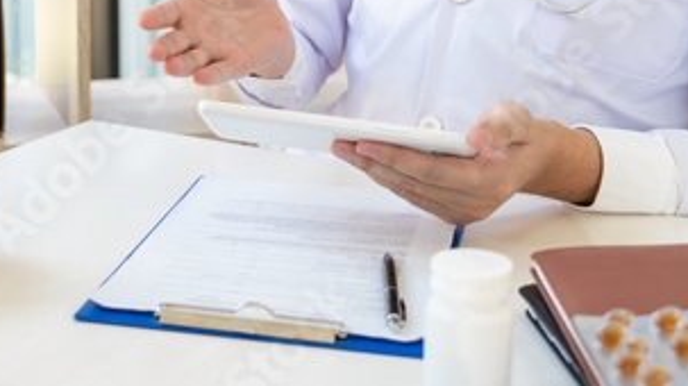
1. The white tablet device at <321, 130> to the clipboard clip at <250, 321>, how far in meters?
About 0.15 m apart.
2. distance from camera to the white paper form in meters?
Roughly 1.28 m.
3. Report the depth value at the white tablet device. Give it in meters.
Approximately 1.25 m.
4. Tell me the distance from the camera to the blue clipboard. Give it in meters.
I'd say 1.19 m.
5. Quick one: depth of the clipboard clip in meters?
Somewhere near 1.17 m.
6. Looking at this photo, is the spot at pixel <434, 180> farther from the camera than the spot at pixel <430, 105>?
No.
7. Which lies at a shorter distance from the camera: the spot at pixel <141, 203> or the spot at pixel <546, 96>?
The nearer one is the spot at pixel <141, 203>.
